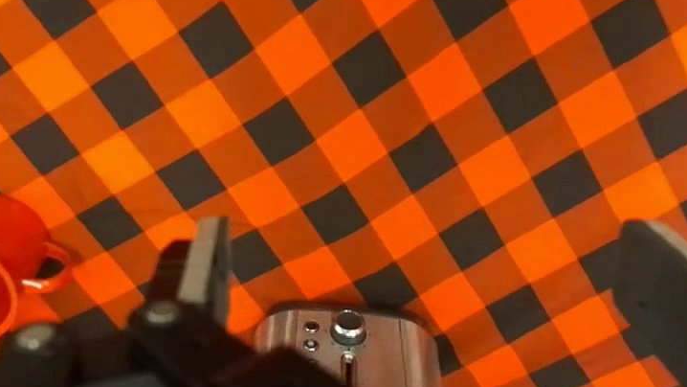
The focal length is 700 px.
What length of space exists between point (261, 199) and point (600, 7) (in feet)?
0.899

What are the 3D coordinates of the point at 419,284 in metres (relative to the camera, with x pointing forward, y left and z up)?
(0.576, -0.060, -0.074)

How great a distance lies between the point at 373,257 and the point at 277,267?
78 millimetres

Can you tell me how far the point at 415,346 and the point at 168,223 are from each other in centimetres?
21.6

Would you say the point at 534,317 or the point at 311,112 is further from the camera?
the point at 534,317

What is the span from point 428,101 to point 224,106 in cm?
14.7

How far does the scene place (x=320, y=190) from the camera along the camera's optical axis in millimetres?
537

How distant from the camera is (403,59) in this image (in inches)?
19.22

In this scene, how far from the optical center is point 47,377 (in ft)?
0.320

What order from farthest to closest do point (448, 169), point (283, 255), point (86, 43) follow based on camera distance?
point (283, 255)
point (448, 169)
point (86, 43)

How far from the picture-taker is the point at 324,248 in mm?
562

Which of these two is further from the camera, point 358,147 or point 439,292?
point 439,292

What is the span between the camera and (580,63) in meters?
0.489

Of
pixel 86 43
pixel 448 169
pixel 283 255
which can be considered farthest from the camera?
pixel 283 255

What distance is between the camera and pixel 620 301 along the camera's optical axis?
161 mm

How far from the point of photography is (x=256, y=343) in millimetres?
591

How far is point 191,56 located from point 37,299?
26.8 cm

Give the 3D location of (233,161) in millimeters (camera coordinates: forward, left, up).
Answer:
(528, 84, 24)

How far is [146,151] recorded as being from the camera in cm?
52.6

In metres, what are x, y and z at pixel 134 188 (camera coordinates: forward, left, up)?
(0.542, 0.165, 0.004)

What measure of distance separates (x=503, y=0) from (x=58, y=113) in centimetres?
33.0

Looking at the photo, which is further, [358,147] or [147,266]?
[147,266]

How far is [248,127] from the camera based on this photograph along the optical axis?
0.515m
